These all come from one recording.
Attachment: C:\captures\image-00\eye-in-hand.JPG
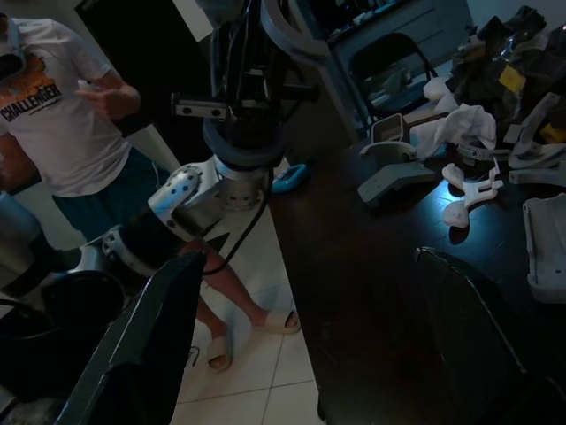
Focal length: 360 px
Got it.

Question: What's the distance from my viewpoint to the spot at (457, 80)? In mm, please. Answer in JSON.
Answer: {"value_mm": 456}

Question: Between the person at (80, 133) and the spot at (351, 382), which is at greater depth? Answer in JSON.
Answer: {"value": "person at (80, 133)"}

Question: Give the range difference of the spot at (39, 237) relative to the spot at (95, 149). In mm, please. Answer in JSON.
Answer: {"value_mm": -864}

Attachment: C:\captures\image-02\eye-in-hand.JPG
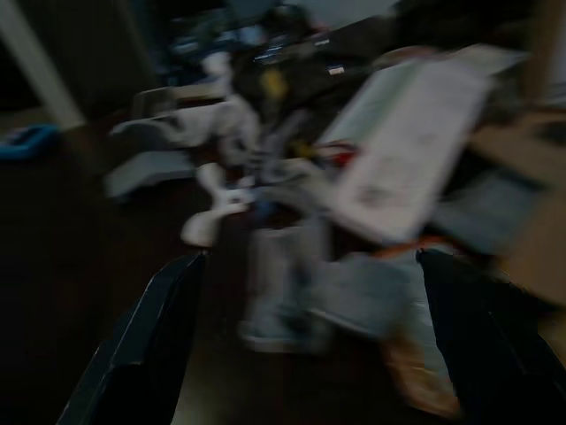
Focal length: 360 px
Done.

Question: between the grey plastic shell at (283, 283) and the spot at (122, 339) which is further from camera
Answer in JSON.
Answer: {"value": "grey plastic shell at (283, 283)"}

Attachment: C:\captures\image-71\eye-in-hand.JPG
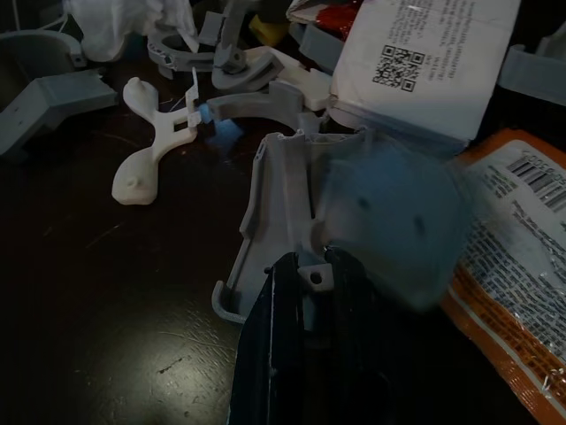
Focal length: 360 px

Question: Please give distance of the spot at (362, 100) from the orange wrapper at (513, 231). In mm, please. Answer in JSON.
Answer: {"value_mm": 67}

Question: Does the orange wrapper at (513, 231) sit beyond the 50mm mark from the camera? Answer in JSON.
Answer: {"value": true}

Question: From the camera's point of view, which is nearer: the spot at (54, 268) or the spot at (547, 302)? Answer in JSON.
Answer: {"value": "spot at (547, 302)"}

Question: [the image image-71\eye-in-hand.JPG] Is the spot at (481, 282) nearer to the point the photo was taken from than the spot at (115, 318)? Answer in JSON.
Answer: {"value": true}

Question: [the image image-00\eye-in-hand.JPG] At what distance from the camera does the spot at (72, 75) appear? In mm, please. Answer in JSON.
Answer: {"value_mm": 1117}

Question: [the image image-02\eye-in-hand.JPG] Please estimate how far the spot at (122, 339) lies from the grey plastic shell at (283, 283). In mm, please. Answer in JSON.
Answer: {"value_mm": 149}

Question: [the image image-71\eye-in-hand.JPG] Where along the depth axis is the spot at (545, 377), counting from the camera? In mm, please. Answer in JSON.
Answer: {"value_mm": 94}

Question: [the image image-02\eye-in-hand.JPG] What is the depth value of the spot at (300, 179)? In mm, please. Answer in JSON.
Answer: {"value_mm": 307}

